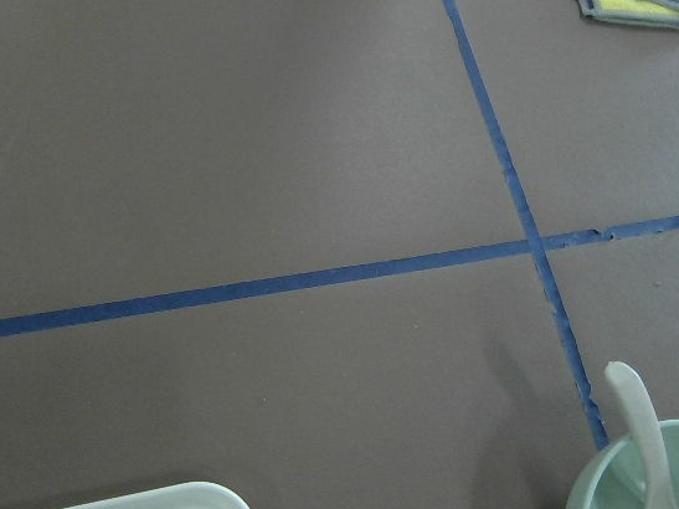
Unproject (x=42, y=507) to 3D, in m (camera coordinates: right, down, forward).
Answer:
(-0.150, 0.128, 0.292)

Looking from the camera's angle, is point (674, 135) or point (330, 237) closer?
point (330, 237)

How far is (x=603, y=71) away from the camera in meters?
0.453

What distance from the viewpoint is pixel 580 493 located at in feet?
0.964

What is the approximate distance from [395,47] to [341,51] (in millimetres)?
41

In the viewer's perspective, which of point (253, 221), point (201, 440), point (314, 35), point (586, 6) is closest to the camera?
point (201, 440)

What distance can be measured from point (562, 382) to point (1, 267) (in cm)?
34.1

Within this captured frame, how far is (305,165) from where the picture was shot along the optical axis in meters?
0.382

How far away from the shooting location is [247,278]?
350 mm

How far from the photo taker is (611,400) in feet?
1.188

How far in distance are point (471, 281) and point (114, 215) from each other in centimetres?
22.6

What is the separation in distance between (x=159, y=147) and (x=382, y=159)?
5.77 inches

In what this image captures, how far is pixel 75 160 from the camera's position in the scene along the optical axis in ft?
1.169

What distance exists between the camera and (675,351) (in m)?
0.381

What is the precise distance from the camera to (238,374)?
0.330 metres

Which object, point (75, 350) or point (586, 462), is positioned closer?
point (75, 350)

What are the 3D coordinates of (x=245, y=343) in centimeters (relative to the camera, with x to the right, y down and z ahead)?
(-5.5, 5.2, 33.7)

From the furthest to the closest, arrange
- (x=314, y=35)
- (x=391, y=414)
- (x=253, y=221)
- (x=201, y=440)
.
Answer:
(x=314, y=35) → (x=253, y=221) → (x=391, y=414) → (x=201, y=440)

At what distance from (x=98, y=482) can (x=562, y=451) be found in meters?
0.263

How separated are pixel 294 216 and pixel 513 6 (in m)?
0.259

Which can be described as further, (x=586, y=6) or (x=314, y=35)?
(x=586, y=6)

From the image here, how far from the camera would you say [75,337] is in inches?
12.67

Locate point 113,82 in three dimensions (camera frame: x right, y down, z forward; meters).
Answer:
(-0.148, -0.113, 0.379)
